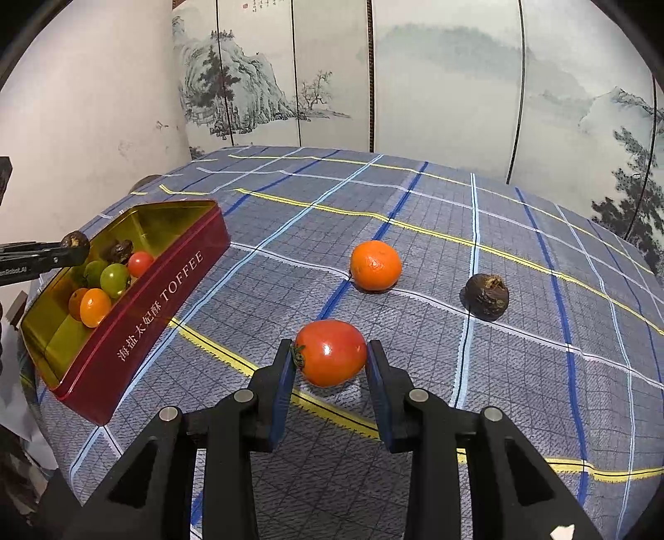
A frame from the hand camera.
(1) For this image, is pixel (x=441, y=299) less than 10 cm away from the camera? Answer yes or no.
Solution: No
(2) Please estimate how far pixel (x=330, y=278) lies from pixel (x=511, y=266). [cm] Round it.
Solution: My estimate is 19 cm.
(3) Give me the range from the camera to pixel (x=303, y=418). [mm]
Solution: I'd estimate 128 mm.
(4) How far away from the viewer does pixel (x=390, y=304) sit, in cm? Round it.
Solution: It's 19 cm away.
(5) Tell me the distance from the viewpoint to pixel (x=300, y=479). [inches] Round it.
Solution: 4 in from the camera.
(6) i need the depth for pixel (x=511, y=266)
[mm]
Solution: It's roughly 220 mm from the lens.
